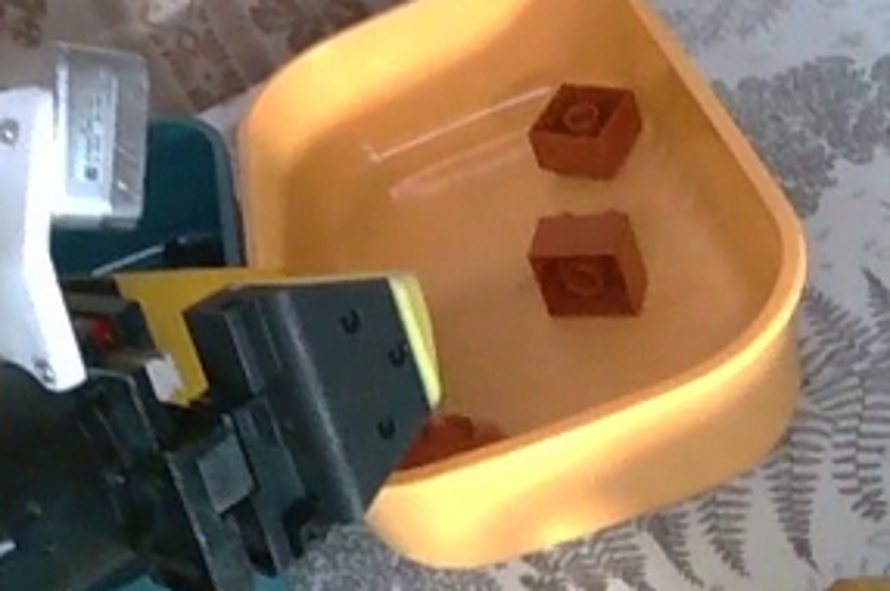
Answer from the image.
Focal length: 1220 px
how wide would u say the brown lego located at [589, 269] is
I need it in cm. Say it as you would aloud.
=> four centimetres
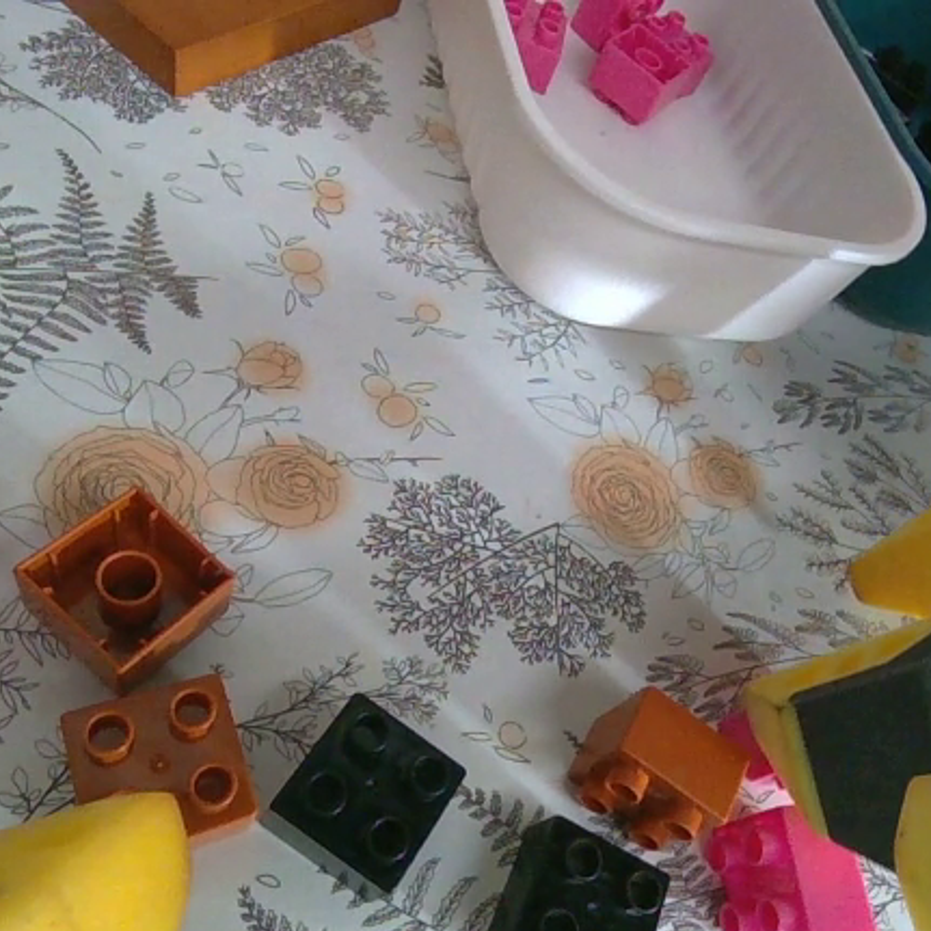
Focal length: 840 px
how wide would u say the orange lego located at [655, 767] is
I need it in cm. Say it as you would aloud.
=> four centimetres
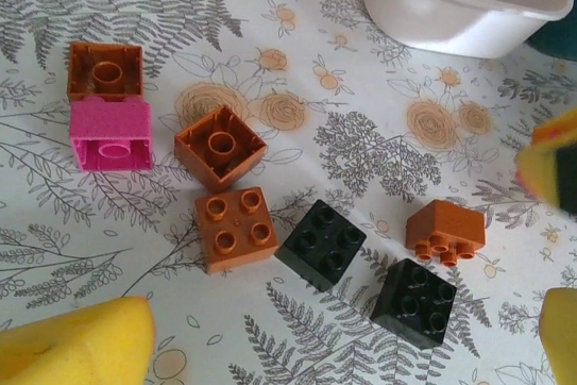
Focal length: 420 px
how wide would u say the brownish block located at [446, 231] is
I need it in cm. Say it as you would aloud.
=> four centimetres
